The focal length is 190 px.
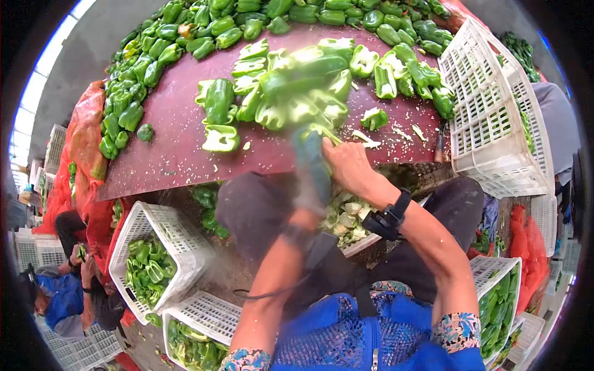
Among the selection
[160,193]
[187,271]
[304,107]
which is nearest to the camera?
[304,107]

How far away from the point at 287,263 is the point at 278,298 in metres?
0.068

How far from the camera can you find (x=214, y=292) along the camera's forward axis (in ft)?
2.554

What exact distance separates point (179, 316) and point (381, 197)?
785 millimetres

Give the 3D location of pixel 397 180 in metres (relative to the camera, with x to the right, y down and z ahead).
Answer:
(0.393, -0.058, 0.665)

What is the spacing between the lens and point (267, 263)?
0.322 m

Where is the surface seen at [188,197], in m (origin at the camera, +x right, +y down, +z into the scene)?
(-0.535, 0.009, 0.850)

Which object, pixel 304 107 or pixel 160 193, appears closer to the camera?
pixel 304 107

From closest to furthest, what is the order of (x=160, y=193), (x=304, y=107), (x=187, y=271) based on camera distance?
(x=304, y=107) < (x=187, y=271) < (x=160, y=193)

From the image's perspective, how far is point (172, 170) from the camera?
0.488 m

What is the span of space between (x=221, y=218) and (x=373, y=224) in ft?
0.943

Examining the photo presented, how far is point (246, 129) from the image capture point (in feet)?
1.550

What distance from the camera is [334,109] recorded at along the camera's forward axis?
406 mm

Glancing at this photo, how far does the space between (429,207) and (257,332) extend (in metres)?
0.492

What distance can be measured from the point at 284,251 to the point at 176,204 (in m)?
0.811

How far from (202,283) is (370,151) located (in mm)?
901

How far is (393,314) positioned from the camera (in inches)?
9.72

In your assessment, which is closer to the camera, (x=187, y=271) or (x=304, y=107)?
(x=304, y=107)

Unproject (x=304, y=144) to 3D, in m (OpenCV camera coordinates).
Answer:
(0.015, -0.084, 0.310)

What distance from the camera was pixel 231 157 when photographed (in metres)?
0.469

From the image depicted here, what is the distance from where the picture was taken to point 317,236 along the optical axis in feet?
1.036

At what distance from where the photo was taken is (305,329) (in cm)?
26.6
